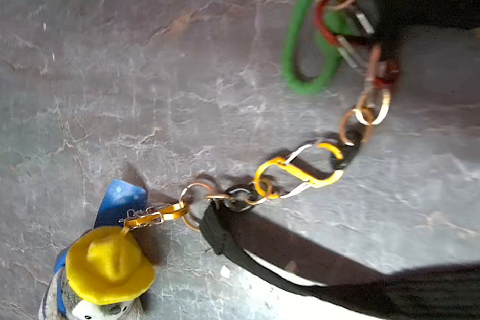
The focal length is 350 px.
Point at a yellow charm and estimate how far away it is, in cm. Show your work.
Location: (107, 265)
Edge pixels: (84, 235), (128, 300)
Size in the image = √((128 − 84)² + (300 − 235)²) = 78 px
Real size ≈ 5.1 cm
Depth = focal length × real size ÷ size in the image = 350 × 5.1 ÷ 78 = 22.9 cm
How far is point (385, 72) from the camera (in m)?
0.174
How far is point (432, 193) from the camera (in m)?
0.171
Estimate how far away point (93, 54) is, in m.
0.282
